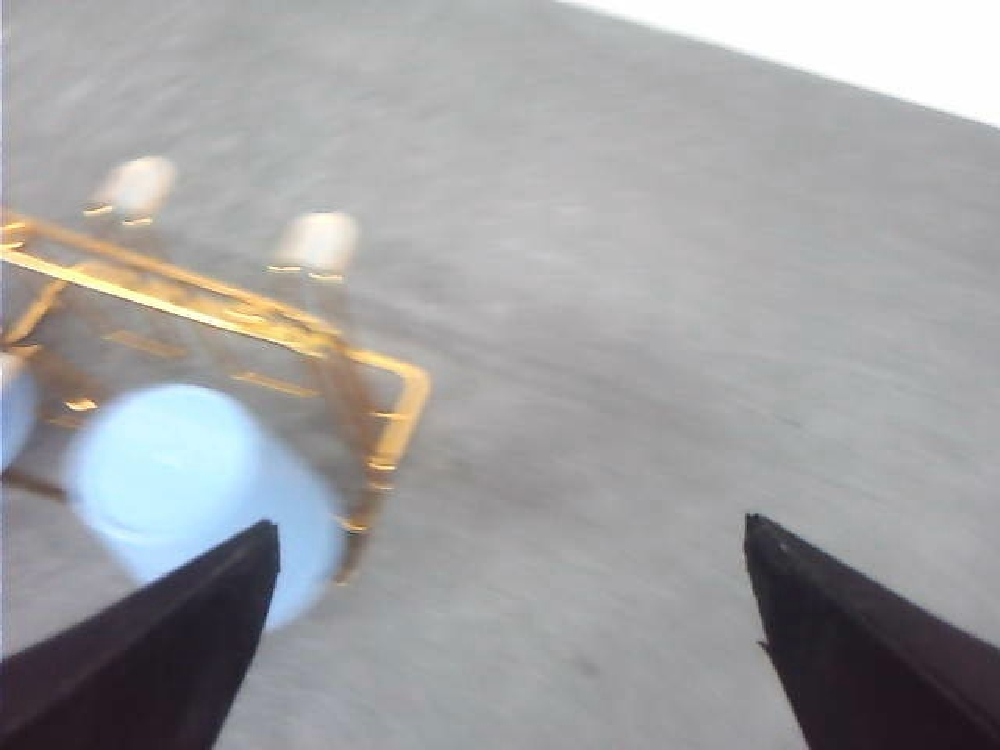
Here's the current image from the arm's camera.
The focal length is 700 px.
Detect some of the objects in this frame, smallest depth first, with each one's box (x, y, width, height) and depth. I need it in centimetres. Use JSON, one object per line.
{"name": "light blue cylinder", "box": [66, 384, 278, 246], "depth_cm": 23.3}
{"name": "gold wire rack", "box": [0, 209, 430, 374], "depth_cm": 40.2}

